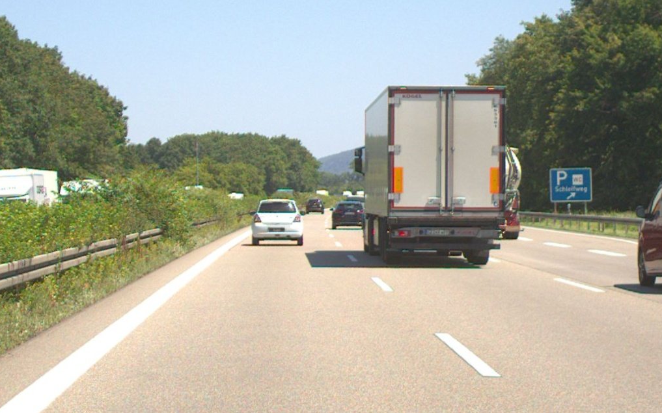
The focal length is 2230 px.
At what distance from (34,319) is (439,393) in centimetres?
903

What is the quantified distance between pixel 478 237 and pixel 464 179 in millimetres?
1823

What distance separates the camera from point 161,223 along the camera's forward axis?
5255cm

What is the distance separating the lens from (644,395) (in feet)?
56.6

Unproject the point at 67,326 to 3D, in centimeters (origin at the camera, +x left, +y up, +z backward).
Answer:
(307, -139, -2587)

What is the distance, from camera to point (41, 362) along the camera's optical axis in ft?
65.4

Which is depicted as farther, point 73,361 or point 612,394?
point 73,361

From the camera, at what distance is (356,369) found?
19498 mm

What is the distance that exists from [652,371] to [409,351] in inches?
121

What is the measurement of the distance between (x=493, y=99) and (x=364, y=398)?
3181 cm

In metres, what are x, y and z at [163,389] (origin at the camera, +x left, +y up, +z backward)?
(1.31, -1.43, -17.51)

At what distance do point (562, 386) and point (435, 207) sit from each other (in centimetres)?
3016

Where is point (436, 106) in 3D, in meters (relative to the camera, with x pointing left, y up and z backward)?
(-2.27, 2.15, -48.20)

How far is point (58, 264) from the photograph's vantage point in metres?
30.8

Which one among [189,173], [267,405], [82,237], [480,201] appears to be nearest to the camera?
[267,405]

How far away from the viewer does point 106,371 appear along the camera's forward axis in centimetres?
1912

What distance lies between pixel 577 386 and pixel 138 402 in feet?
12.5

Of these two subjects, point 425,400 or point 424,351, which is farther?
point 424,351

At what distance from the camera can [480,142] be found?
158 feet

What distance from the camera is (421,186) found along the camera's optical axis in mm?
48242

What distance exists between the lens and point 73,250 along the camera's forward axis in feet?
107

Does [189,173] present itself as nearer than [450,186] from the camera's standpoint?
No

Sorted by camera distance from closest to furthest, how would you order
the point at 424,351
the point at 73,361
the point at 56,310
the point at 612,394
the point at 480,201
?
the point at 612,394, the point at 73,361, the point at 424,351, the point at 56,310, the point at 480,201
